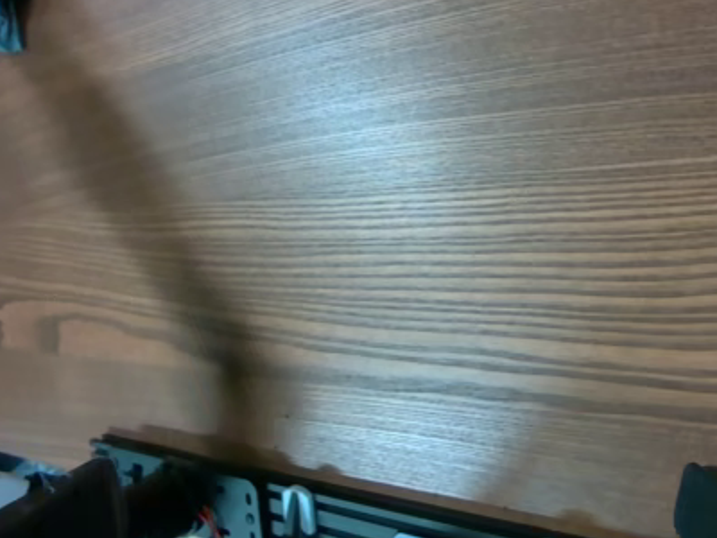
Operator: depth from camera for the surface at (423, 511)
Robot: ~0.411m
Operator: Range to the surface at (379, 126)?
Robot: ~0.401m
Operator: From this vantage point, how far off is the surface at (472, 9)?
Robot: ~0.353m
